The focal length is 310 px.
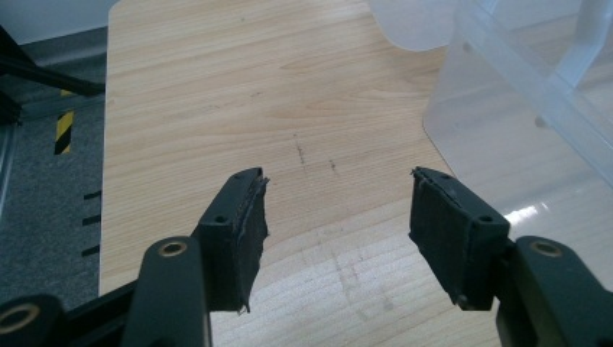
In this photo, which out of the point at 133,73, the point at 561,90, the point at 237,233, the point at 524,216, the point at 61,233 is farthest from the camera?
the point at 61,233

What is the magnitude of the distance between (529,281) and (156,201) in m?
0.223

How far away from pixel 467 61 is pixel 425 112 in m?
0.063

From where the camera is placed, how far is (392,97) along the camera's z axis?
0.268 meters

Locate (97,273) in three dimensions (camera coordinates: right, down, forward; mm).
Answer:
(-532, 260, 794)

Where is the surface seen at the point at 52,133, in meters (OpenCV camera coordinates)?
(-0.843, -0.129, 1.034)

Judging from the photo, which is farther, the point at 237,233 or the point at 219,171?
the point at 219,171

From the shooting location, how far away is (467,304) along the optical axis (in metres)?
0.077

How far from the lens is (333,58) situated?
0.298m

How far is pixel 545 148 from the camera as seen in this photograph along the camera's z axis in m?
0.147

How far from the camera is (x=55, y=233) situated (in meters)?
0.853

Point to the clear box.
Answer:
(528, 101)

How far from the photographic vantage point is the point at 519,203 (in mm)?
175

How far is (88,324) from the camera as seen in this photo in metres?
0.059

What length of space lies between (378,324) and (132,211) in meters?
0.180

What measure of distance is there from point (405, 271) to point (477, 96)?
0.371 ft

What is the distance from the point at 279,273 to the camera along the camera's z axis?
7.69 inches

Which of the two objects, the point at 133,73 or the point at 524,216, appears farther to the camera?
the point at 133,73
